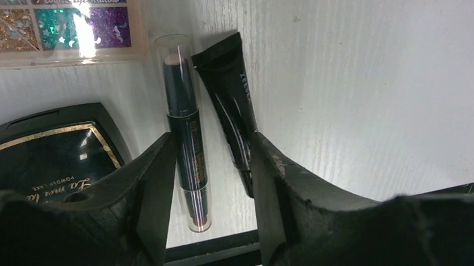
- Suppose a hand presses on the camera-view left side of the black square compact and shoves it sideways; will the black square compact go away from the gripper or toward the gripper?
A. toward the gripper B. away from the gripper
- A.
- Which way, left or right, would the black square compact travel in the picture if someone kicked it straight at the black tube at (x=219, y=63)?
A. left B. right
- B.
